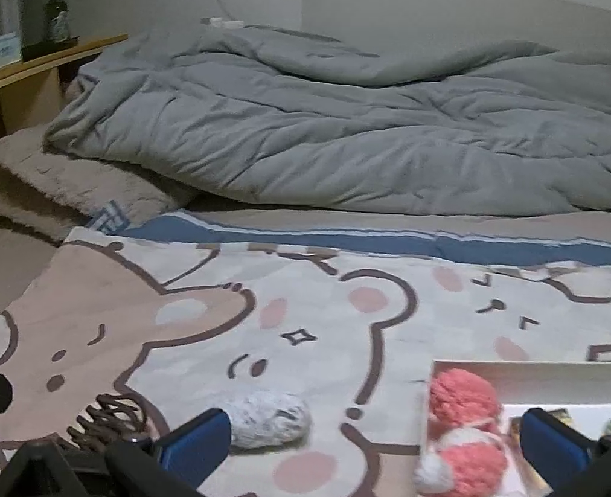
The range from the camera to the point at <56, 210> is 0.73 m.
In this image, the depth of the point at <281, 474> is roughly 0.32 m.
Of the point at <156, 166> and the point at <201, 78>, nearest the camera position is the point at <156, 166>.
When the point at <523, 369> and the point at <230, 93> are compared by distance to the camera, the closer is the point at <523, 369>.
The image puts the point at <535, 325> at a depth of 0.44 m.
